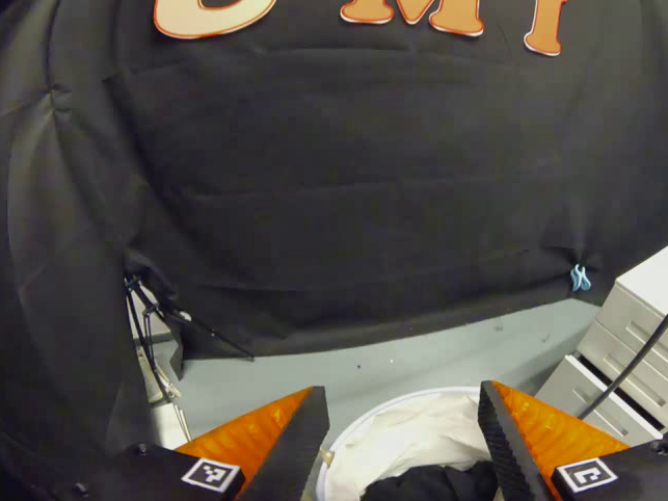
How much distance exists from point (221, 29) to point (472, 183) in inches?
25.89

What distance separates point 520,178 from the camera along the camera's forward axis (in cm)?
66.4

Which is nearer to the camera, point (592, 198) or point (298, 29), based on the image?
point (298, 29)

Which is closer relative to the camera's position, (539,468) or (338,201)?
(539,468)

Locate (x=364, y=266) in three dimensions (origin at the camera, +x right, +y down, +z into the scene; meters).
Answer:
(0.074, 0.046, 0.822)

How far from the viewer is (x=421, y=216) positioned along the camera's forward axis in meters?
0.749

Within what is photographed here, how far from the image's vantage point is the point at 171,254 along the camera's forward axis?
744mm

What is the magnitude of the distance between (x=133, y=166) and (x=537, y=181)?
92.5cm

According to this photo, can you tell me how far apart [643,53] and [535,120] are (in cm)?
40.3

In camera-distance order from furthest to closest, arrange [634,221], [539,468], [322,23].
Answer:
1. [634,221]
2. [322,23]
3. [539,468]

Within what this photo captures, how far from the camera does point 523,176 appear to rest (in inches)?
25.97

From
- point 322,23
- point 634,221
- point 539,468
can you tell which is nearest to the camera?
point 539,468

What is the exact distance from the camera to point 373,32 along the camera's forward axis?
50.8 centimetres

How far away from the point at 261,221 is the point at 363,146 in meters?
0.288

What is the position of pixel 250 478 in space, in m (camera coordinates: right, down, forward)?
(-0.033, 0.084, 0.083)

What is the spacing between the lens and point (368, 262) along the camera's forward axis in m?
0.817

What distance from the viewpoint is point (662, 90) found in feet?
1.382

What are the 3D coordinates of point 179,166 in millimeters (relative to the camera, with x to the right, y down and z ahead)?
(-335, -192, 629)

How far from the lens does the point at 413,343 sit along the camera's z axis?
978 mm

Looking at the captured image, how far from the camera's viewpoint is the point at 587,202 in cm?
66.3

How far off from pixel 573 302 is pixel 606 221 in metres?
0.469

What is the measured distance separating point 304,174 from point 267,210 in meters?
0.123

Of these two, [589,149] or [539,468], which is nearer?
[539,468]
